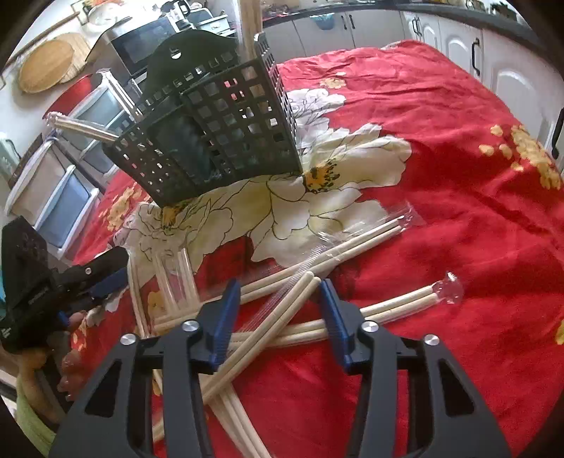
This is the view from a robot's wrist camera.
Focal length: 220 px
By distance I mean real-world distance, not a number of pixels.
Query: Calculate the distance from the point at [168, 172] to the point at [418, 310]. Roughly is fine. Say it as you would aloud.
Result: Twenty-three centimetres.
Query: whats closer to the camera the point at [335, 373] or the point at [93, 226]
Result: The point at [335, 373].
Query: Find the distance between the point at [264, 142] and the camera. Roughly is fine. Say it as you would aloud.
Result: Sixteen centimetres.
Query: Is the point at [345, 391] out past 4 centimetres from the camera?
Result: Yep.
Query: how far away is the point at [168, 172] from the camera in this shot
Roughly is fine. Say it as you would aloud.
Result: Nineteen centimetres.
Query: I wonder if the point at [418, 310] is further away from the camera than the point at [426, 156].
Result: Nope.
